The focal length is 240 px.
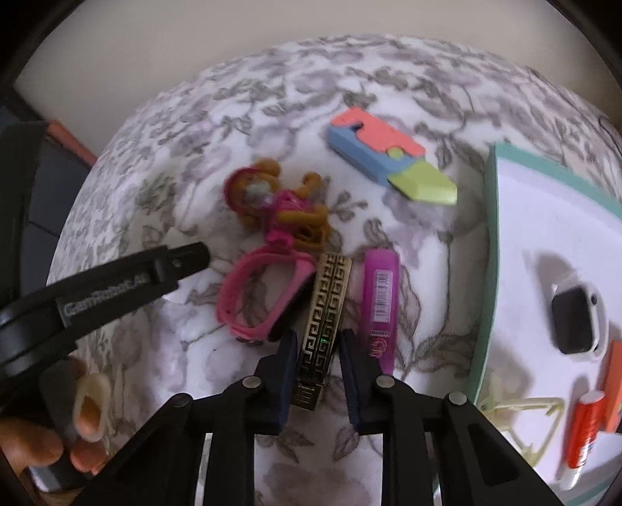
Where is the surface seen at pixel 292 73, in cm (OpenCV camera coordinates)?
(-3.0, -26.1, 22.9)

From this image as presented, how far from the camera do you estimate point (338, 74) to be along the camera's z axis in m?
0.203

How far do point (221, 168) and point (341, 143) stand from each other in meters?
0.116

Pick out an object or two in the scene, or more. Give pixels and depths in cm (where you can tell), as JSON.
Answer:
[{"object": "smartwatch", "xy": [579, 319]}, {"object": "purple comb", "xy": [381, 300], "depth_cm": 11.8}, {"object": "red tube", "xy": [583, 428]}, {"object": "pink watch band", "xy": [257, 296]}, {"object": "teal-rimmed white tray", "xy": [492, 234], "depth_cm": 10.0}]

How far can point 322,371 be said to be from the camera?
4.32 inches

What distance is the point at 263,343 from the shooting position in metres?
0.138

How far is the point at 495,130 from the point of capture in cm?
13.4

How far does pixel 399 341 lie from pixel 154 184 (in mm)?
304

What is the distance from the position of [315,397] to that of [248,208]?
4.58 inches

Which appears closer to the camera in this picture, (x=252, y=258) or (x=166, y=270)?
(x=166, y=270)

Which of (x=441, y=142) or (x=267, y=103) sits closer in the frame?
(x=441, y=142)

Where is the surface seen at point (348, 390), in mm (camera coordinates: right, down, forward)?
(13, 44, 82)

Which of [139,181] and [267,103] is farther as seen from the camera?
[139,181]

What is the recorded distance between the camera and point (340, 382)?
12.1 centimetres

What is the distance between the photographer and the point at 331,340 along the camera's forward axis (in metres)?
0.113

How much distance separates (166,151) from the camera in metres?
0.249

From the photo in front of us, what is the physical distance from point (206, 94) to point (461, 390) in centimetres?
48.4

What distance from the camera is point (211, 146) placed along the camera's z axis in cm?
21.6
